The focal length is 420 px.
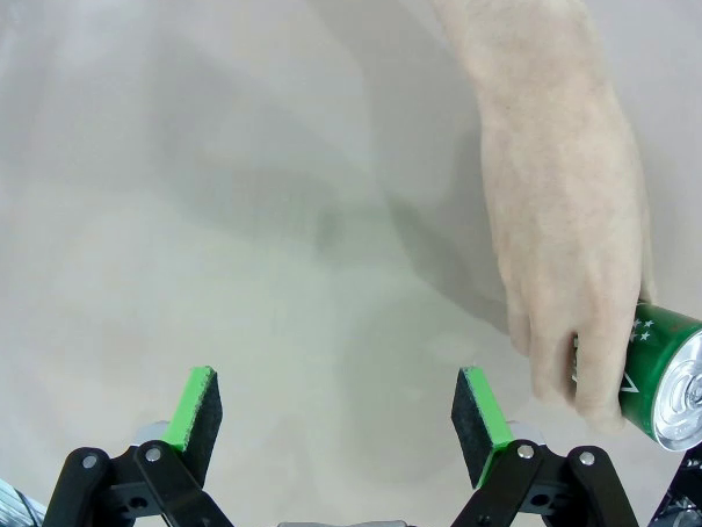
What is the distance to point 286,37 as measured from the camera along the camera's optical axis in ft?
0.77

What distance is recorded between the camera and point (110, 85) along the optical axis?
242 mm

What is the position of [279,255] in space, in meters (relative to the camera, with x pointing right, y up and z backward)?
(-0.043, 0.005, -0.249)

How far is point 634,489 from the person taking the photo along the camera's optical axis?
0.853 feet

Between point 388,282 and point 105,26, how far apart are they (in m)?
0.28

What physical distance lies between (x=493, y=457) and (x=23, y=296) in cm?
33.9

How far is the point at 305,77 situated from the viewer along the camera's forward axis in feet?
0.78

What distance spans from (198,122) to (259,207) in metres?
0.07

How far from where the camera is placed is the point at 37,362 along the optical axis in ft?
0.86

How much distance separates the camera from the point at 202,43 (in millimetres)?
238

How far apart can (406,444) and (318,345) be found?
0.09 metres

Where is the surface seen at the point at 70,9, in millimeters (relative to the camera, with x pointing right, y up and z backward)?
(-225, 206, -236)

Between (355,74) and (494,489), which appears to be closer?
(494,489)

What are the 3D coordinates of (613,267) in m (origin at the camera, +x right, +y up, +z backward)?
(0.095, -0.001, -0.131)

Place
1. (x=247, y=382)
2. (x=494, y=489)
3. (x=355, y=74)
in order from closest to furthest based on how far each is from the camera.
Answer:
(x=494, y=489)
(x=355, y=74)
(x=247, y=382)

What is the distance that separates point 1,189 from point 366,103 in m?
0.30

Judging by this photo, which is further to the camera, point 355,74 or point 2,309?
point 2,309

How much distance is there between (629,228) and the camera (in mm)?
127

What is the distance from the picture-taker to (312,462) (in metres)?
0.26

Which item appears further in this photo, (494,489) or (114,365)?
(114,365)

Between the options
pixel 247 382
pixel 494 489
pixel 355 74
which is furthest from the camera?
pixel 247 382

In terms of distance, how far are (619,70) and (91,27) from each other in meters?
0.39

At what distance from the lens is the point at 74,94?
243mm
